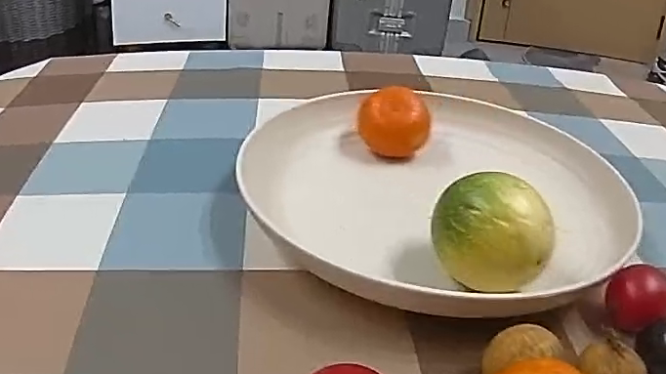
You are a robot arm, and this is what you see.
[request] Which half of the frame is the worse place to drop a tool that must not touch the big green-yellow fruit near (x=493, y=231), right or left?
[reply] right
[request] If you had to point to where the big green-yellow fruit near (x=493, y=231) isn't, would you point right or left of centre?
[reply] left
